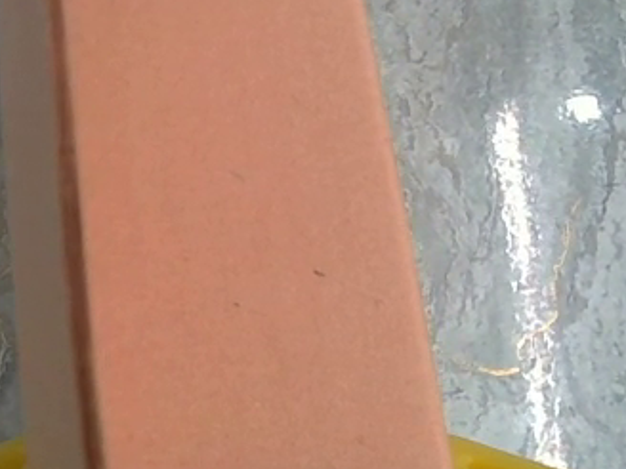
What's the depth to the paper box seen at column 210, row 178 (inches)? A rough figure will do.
3 inches

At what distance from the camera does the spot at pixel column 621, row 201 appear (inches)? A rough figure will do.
8 inches

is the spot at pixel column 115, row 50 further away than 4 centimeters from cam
yes

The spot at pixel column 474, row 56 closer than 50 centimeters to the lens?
yes

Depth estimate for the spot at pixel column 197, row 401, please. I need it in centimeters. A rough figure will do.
6 centimeters

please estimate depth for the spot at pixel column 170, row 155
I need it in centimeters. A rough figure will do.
7 centimeters

